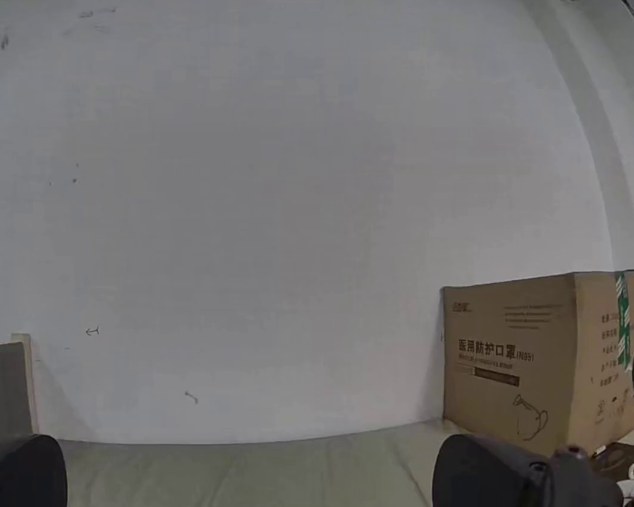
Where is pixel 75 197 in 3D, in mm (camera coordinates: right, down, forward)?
(-839, -218, 986)

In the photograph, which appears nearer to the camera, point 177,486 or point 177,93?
point 177,486

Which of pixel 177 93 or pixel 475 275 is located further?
pixel 475 275

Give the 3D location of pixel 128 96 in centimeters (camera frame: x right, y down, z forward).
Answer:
(-69.8, -63.4, 109.4)

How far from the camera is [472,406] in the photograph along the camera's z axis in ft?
3.37

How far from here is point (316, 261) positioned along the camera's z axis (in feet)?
3.80

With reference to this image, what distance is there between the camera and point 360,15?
142.0 cm

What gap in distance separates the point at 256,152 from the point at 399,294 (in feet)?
2.37

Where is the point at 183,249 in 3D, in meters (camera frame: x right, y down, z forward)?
(-0.434, -0.018, 1.055)

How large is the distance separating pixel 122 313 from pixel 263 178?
0.67 m

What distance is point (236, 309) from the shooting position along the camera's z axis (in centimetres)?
106.6

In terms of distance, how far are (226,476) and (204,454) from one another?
0.573 ft

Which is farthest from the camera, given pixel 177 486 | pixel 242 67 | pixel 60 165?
pixel 242 67

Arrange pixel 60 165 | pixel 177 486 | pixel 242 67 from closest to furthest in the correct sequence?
pixel 177 486 → pixel 60 165 → pixel 242 67

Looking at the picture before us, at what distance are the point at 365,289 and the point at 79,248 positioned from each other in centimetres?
101.0

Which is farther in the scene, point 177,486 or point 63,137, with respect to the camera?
point 63,137

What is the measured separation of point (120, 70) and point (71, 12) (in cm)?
59.0

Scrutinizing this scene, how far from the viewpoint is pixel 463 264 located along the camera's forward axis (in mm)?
1303

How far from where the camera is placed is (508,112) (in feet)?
5.00

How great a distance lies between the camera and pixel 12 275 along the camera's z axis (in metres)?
0.88

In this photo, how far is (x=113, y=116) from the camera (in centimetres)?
106.7

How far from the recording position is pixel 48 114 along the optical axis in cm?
100.2

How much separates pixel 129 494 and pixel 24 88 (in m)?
1.62
